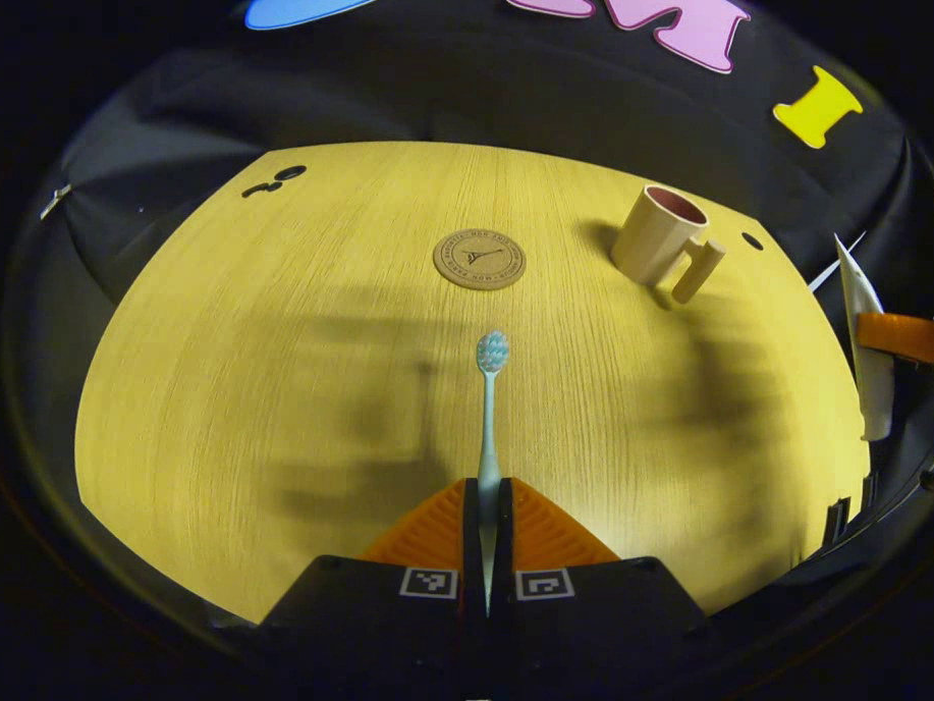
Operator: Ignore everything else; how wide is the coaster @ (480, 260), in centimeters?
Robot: It's about 8.8 cm across.
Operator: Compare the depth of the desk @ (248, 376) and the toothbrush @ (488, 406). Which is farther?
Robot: The desk is the more distant one.
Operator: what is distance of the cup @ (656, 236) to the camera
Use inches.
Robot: About 10.9 in from the camera.
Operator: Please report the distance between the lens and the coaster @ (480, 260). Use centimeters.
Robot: Looks like 30.1 cm.
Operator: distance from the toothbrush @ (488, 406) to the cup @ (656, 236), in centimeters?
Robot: My estimate is 25.5 cm.
